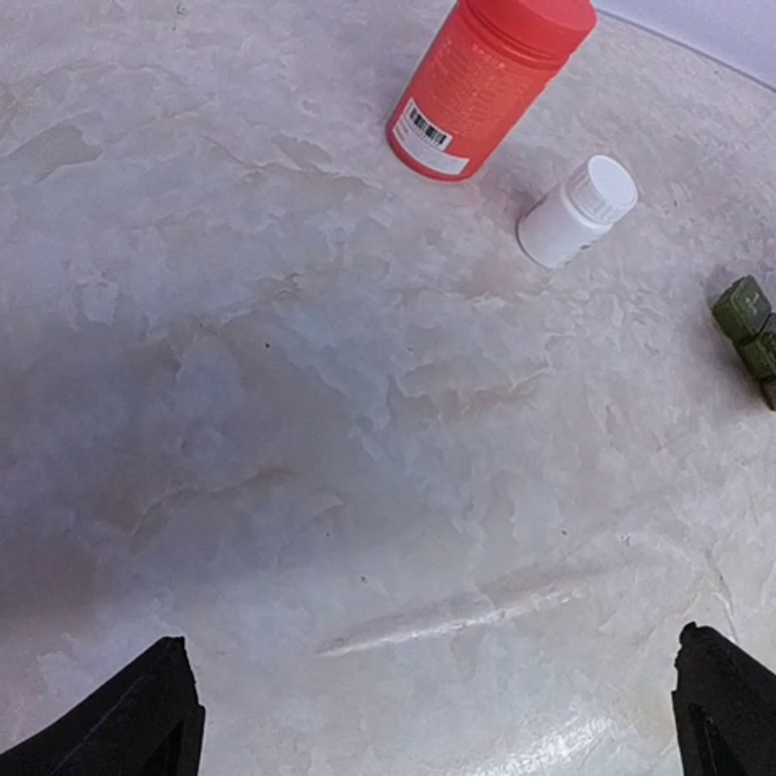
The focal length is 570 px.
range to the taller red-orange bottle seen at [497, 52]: 19.2 centimetres
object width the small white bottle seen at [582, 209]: 3.0 centimetres
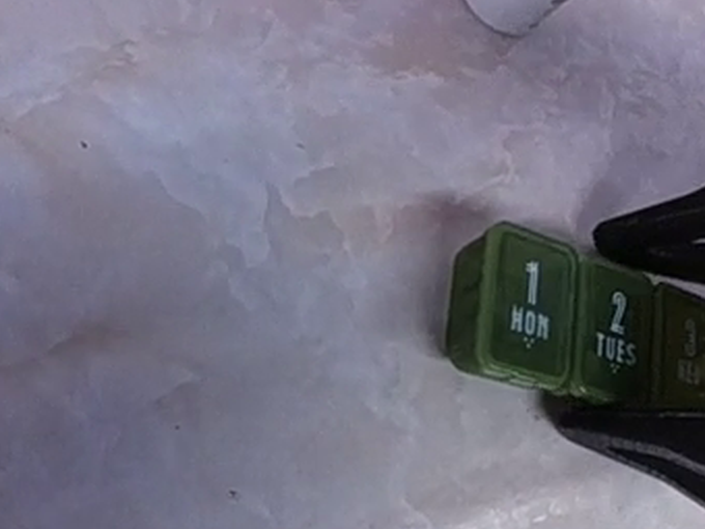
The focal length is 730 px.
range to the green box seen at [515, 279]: 18.9 centimetres
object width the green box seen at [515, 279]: 3.4 centimetres
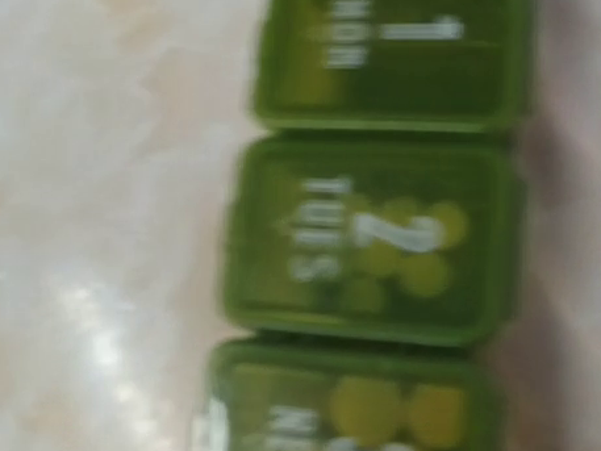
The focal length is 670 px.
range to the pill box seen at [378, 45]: 9.4 centimetres
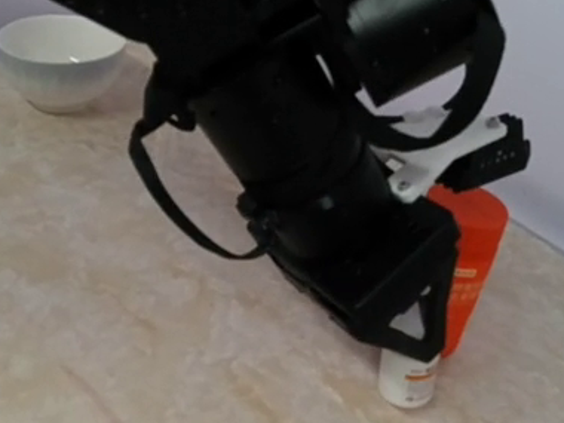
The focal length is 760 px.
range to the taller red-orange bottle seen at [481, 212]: 43.3 centimetres
